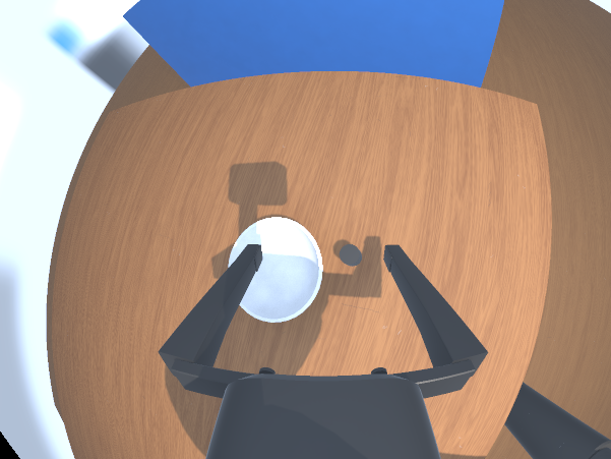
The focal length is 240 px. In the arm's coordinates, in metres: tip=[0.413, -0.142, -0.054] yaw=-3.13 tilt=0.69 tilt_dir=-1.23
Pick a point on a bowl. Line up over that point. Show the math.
Bowl: pixel (281, 270)
Going straight down, the gripper lands at: (336, 259)
Offset right in the image ≈ -0.050 m
Offset up in the image ≈ -0.009 m
Image right, in the arm's axes = (cos(yaw), sin(yaw)) = (cos(-3.13), sin(-3.13)) = (-1.000, -0.012)
Image up, in the arm's axes = (-sin(yaw), cos(yaw)) = (0.012, -1.000)
Move = offset right * image right + offset up * image up = -0.050 * (-1.000, -0.012) + (-0.009) * (0.012, -1.000) = (0.050, 0.010) m
Target = tip + move = (0.413, -0.142) + (0.050, 0.010) = (0.463, -0.132) m
Length of the move = sqrt(0.050^2 + 0.010^2) = 0.051 m
Lined up before the move (within 0.02 m)? 0.051 >= 0.02, so no
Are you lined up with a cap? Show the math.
Cap: pixel (350, 254)
Going straight down, the gripper lands at: (336, 259)
Offset right in the image ≈ 0.016 m
Offset up in the image ≈ 0.001 m
Image right, in the arm's axes = (cos(yaw), sin(yaw)) = (cos(-3.13), sin(-3.13)) = (-1.000, -0.012)
Image up, in the arm's axes = (-sin(yaw), cos(yaw)) = (0.012, -1.000)
Move = offset right * image right + offset up * image up = 0.016 * (-1.000, -0.012) + 0.001 * (0.012, -1.000) = (-0.016, -0.001) m
Target = tip + move = (0.413, -0.142) + (-0.016, -0.001) = (0.397, -0.143) m
Length of the move = sqrt((-0.016)^2 + (-0.001)^2) = 0.016 m
Lined up (within 0.02 m)? 0.016 < 0.02, so yes
